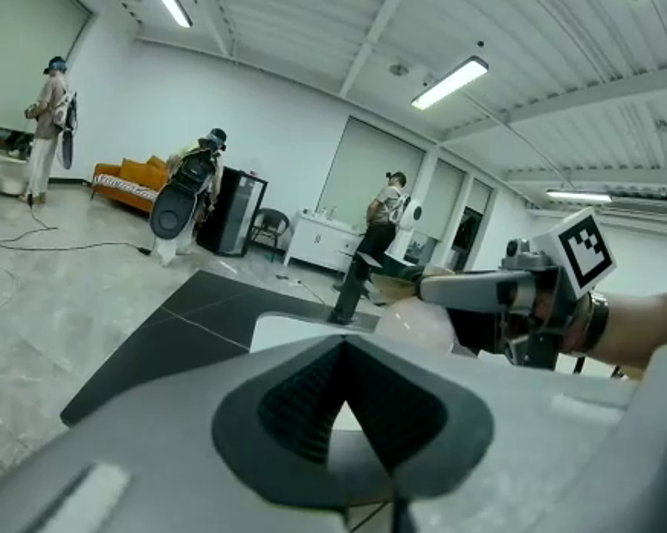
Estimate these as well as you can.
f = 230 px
- range to the orange sofa at pixel [125, 184] (m): 2.43
- point [206, 313] distance from the orange sofa at pixel [125, 184] (m): 3.51
- sensor-to-point [373, 174] distance (m): 3.54
- more distant of point [393, 87] / point [524, 355]: point [393, 87]
